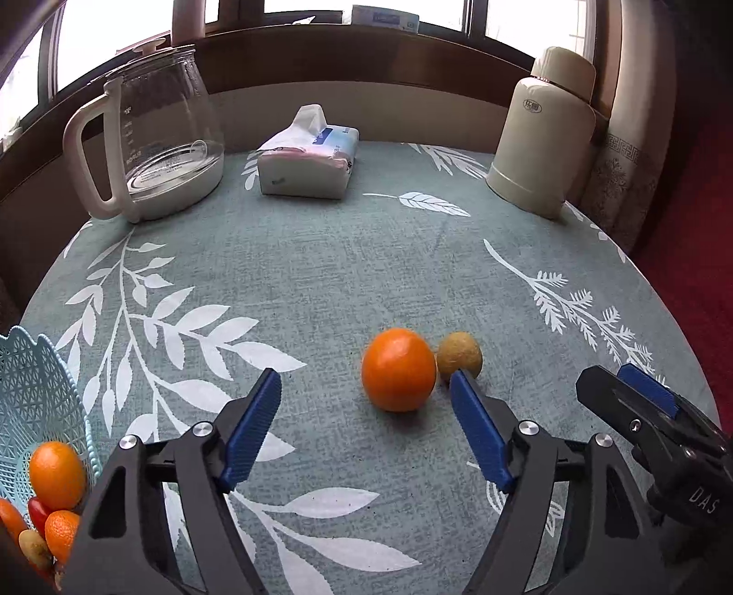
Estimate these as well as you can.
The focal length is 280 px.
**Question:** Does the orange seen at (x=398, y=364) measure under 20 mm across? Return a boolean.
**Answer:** false

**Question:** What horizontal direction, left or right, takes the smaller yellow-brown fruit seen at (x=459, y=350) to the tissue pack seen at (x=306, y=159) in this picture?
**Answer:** left

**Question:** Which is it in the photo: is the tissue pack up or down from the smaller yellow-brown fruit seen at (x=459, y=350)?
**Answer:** up

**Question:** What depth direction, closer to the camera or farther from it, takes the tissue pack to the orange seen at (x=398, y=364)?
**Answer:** closer

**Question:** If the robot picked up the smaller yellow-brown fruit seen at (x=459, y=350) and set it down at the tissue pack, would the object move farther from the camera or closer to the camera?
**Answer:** farther

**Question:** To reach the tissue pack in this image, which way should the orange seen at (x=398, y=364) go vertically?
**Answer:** up

